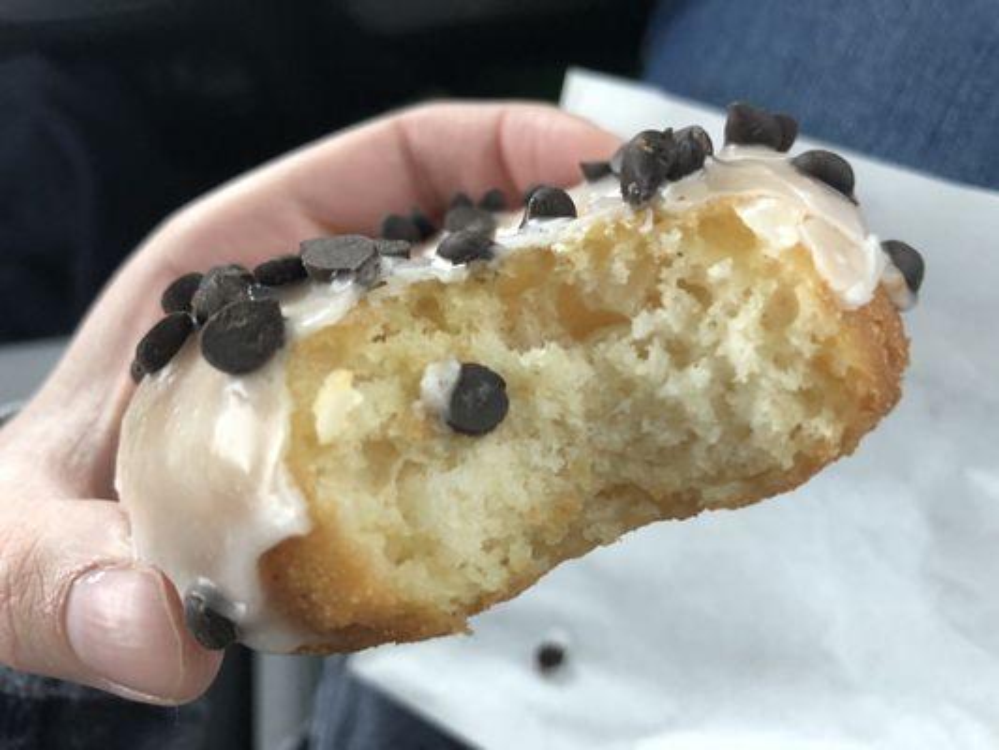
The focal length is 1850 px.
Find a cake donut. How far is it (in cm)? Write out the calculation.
Location: (505, 385)
Endpoints: (134, 520), (909, 250)
Apparent size = sqrt((909 - 134)**2 + (520 - 250)**2) = 821 px
Real size ~ 8.2 cm
Depth = focal length * real size / apparent size = 1850 * 8.2 / 821 = 18.5 cm
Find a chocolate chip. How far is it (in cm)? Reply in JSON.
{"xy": [242, 336], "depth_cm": 17.7}
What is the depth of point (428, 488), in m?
0.181
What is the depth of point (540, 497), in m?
0.186
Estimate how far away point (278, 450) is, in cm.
17.3
